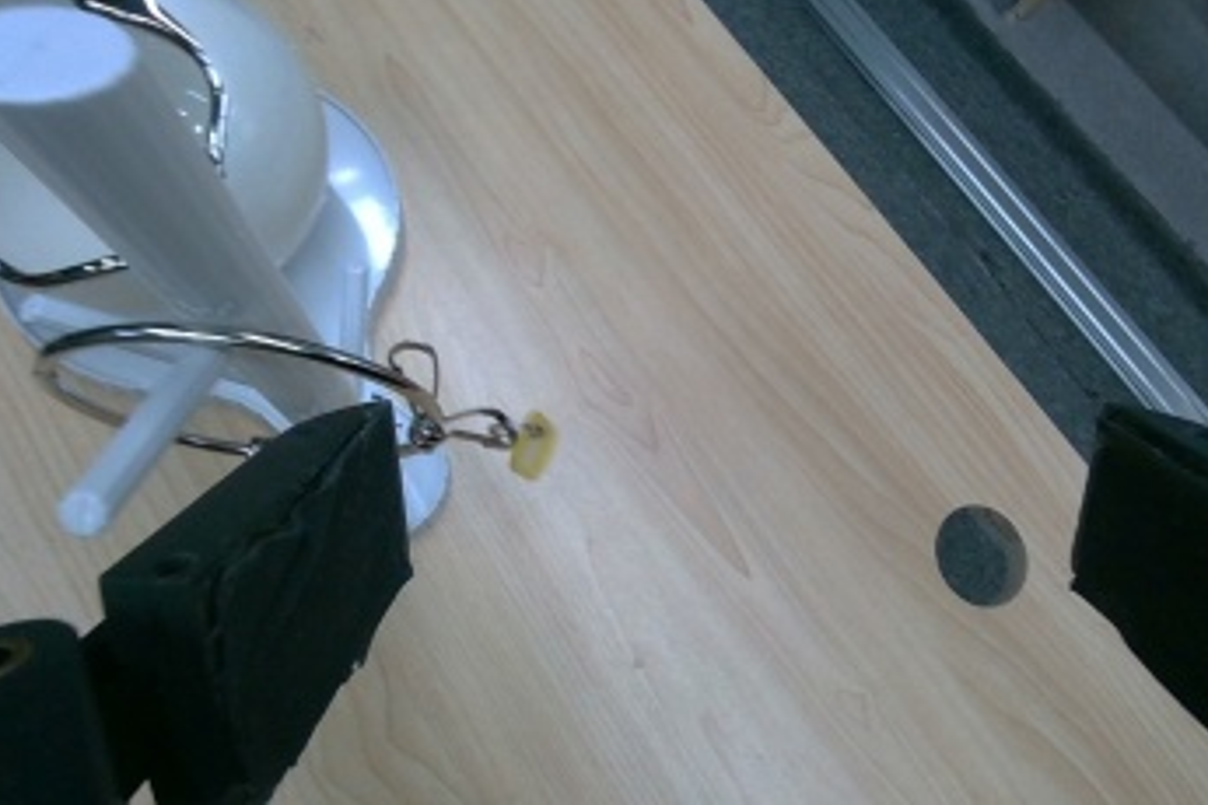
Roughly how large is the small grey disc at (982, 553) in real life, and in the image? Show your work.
Real size ≈ 5.1 cm
Endpoints: (982, 505), (982, 607)
Size in pixels = 607 - 505 = 102 px
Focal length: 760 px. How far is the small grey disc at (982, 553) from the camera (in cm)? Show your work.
Distance = focal length * real size / size in pixels = 760 * 5.1 / 102 = 38.0 cm
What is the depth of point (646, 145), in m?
0.41
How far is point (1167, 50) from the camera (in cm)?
142.4
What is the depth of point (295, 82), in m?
0.29
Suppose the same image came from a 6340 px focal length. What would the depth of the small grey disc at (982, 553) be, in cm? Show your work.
Distance = focal length * real size / size in pixels = 6340 * 5.1 / 102 = 317.0 cm
